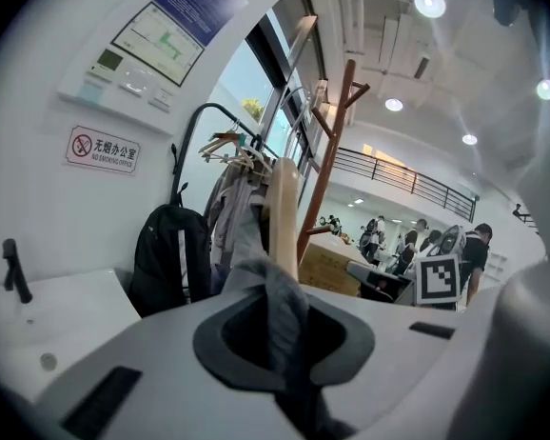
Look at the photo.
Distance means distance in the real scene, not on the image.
the spot at [286, 126]–the spot at [323, 239] distance ... 1.8 metres
the spot at [227, 103]–the spot at [234, 215] distance ... 0.9 metres
the spot at [366, 120]–the spot at [352, 164] distance ... 1.8 metres
lens-to-spot at [323, 239] distance ... 0.9 metres
